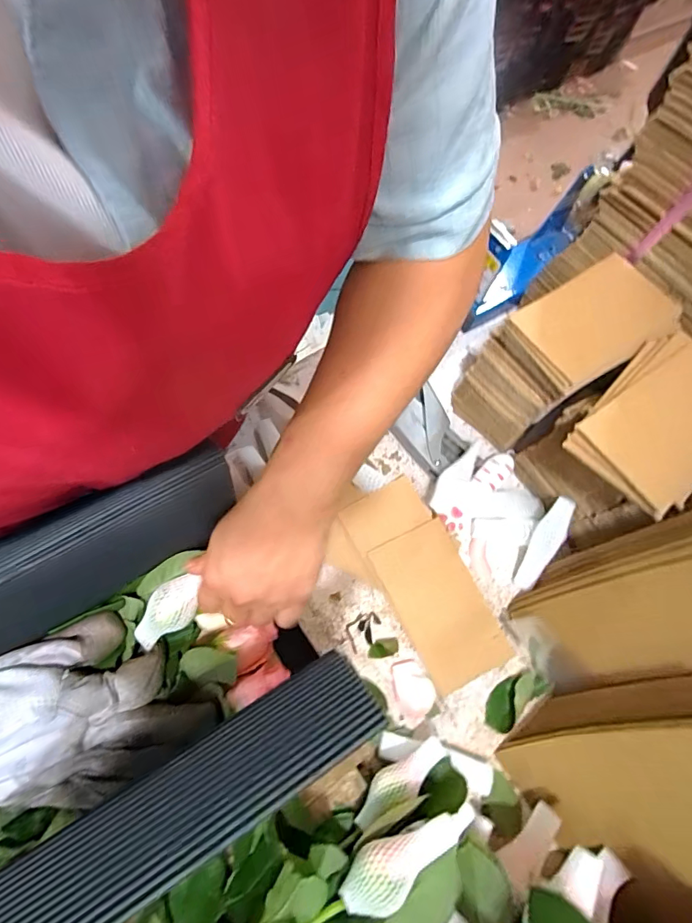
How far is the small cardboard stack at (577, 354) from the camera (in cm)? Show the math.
Endpoints: (462, 421), (654, 284)
Real size: about 23.6 cm
Size in pixels = sqrt((654 - 462)^2 + (421 - 284)^2) = 236 px
Focal length: about 450 px
Distance = focal length * real size / size in pixels = 450 * 23.6 / 236 = 45.0 cm
